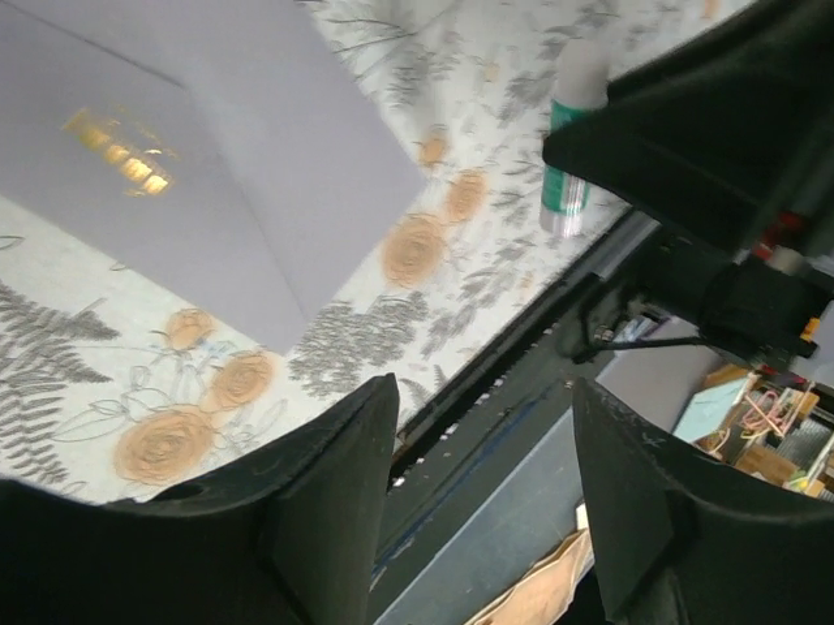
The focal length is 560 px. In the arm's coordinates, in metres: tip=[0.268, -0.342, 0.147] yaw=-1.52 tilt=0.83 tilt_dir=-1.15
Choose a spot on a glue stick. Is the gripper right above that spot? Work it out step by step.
Glue stick: pixel (580, 97)
Where the gripper would land: (248, 232)
Error right in the picture: about 0.095 m
Error up in the picture: about 0.052 m
Picture right, in the arm's axes = (cos(yaw), sin(yaw)) = (cos(-1.52), sin(-1.52)) = (0.051, -0.999)
Picture up, in the arm's axes = (-sin(yaw), cos(yaw)) = (0.999, 0.051)
Move = error right * picture right + error up * picture up = 0.095 * (0.051, -0.999) + 0.052 * (0.999, 0.051) = (0.057, -0.092) m
Goal = tip + move = (0.268, -0.342) + (0.057, -0.092) = (0.325, -0.434) m
Distance to move = sqrt(0.057^2 + (-0.092)^2) = 0.108 m
Lined up (within 0.02 m)? 0.108 >= 0.02, so no
